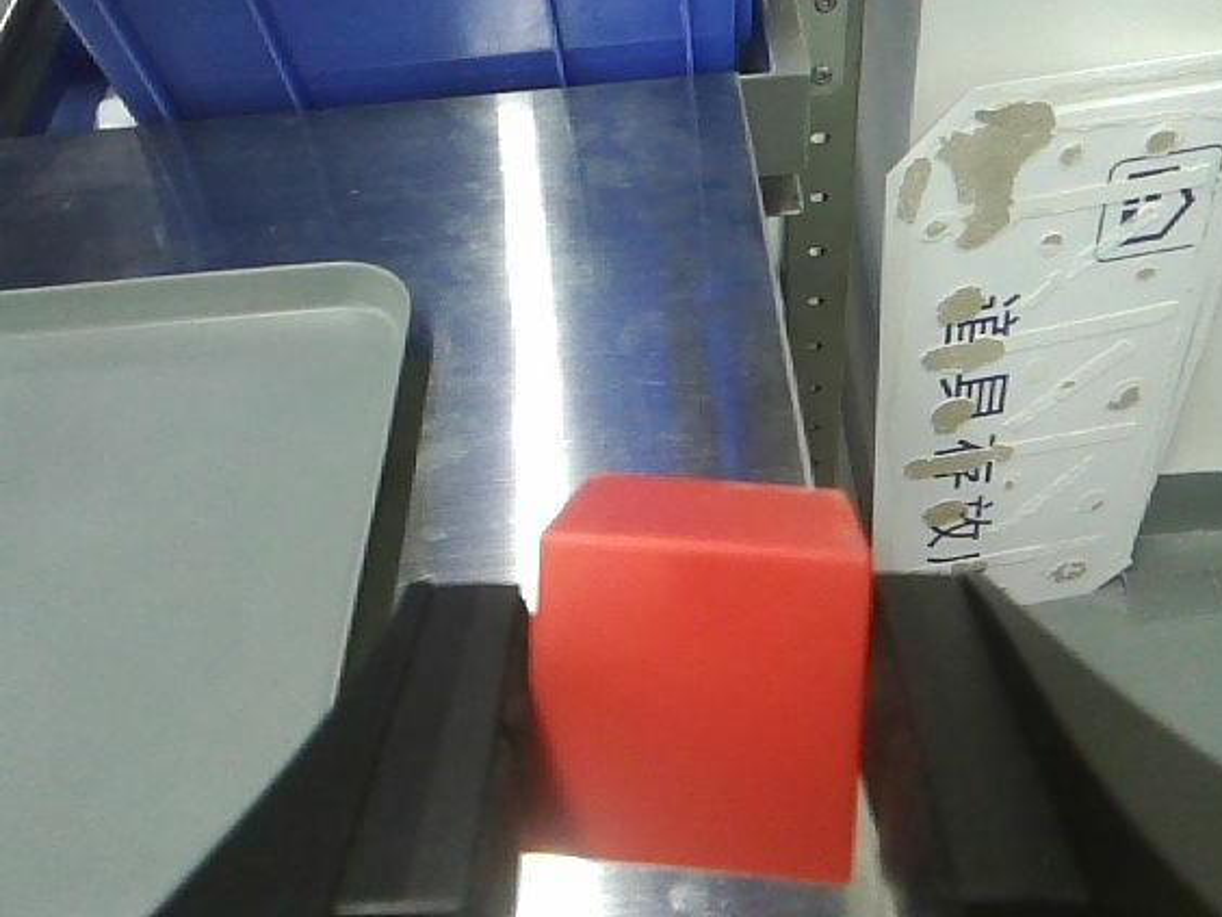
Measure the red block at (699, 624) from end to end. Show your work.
Actual span ≈ 3.8 cm
Edge pixels: (683, 864), (710, 481)
Apparent span = √((710 - 683)² + (864 - 481)²) = 384 px
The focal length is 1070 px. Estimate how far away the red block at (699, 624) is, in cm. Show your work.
Distance from the camera = focal length · actual span / apparent span = 1070 · 3.8 / 384 = 10.6 cm
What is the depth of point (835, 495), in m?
0.120
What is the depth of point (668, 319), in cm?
40.0
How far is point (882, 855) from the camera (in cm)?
9.6
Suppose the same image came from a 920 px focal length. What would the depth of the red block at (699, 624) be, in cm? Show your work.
Distance from the camera = focal length · actual span / apparent span = 920 · 3.8 / 384 = 9.1 cm
